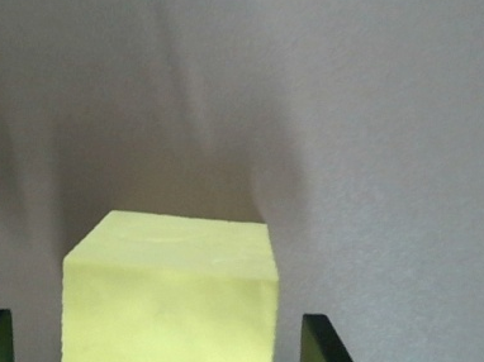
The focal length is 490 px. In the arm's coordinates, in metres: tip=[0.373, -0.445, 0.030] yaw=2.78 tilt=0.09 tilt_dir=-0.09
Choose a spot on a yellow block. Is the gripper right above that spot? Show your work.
Yellow block: pixel (166, 332)
Going straight down, the gripper lands at: (158, 338)
Offset right in the picture: about 0.005 m
Offset up in the picture: about 0.012 m
Picture right, in the arm's axes = (cos(yaw), sin(yaw)) = (cos(2.78), sin(2.78)) = (-0.935, 0.354)
Picture up, in the arm's axes = (-sin(yaw), cos(yaw)) = (-0.354, -0.935)
Move = offset right * picture right + offset up * picture up = 0.005 * (-0.935, 0.354) + 0.012 * (-0.354, -0.935) = (-0.009, -0.009) m
New position = tip + move = (0.373, -0.445) + (-0.009, -0.009) = (0.364, -0.454) m
Length of the move = sqrt((-0.009)^2 + (-0.009)^2) = 0.013 m
Lined up (within 0.02 m)? 0.013 < 0.02, so yes
